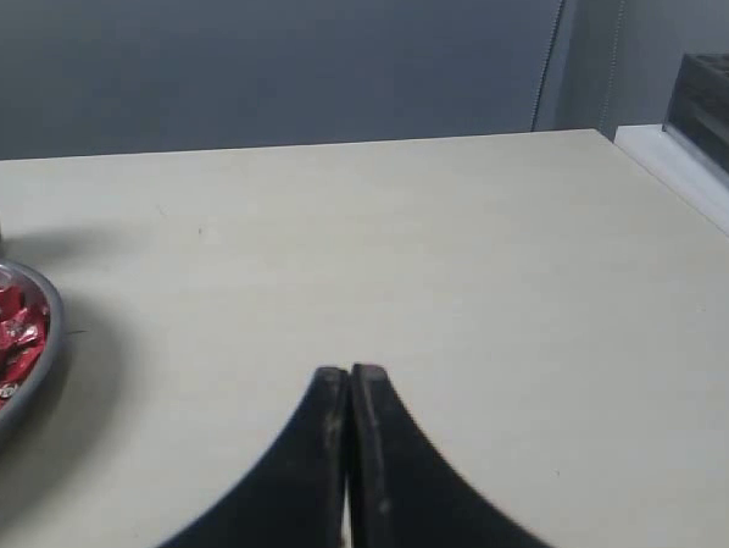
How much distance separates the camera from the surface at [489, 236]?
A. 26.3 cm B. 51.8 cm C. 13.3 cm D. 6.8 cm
B
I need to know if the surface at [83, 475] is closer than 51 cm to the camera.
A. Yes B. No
A
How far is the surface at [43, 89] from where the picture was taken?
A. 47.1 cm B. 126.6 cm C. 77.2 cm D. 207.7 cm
C
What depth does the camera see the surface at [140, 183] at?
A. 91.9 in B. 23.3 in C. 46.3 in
B
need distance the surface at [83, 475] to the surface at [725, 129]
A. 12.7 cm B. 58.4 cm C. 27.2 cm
B
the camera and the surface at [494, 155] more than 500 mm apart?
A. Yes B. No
A
